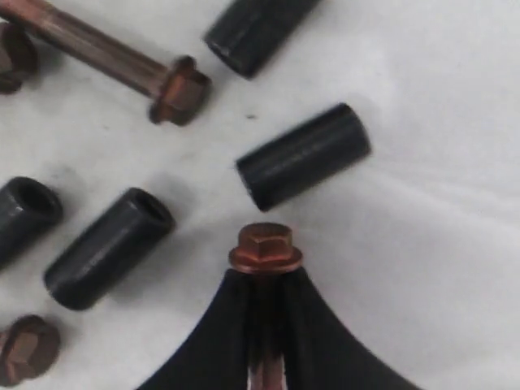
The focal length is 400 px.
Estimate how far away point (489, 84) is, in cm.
11.3
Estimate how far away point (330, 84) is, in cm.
11.3
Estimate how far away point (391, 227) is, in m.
0.117
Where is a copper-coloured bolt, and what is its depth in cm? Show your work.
Pixel: (264, 252)
Endpoints: (234, 249), (297, 249)
Span in the image = 297 - 234 = 63 px
Actual span ≈ 1.7 cm
Distance from the camera = focal length · actual span / span in the image = 400 · 1.7 / 63 = 10.8 cm
